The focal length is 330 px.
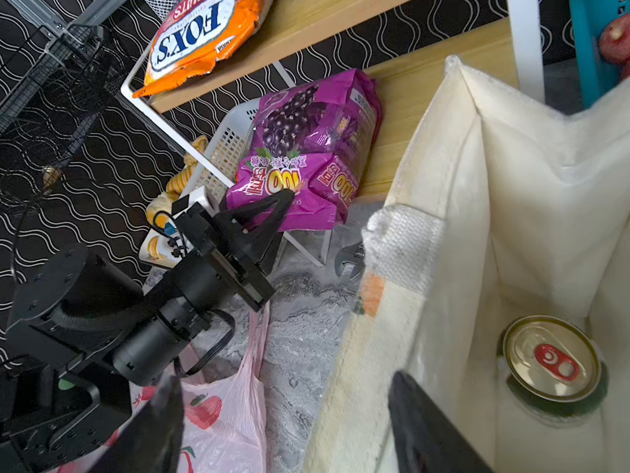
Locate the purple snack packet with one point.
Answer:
[294, 182]

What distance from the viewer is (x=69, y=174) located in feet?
2.184

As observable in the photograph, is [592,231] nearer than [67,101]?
Yes

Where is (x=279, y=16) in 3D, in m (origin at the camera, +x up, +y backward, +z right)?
(0.148, -0.220, -0.026)

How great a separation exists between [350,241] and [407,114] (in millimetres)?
217

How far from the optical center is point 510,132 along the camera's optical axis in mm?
173

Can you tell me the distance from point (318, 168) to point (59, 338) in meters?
0.233

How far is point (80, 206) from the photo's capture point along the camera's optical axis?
68.6 centimetres

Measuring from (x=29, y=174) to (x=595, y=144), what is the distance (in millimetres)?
835

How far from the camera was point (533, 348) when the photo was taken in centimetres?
26.2

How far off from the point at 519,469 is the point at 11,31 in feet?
3.297

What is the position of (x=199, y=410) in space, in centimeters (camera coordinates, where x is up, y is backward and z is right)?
(-21.3, -43.7, -15.5)

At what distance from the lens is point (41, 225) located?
62.1 cm

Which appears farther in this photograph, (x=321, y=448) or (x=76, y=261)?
(x=76, y=261)

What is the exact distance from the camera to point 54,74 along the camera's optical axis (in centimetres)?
61.5

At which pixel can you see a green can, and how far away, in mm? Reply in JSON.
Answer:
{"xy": [554, 367], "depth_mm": 252}

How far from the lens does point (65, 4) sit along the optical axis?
1.923ft

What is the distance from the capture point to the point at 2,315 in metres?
0.570

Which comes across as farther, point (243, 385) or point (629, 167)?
point (243, 385)
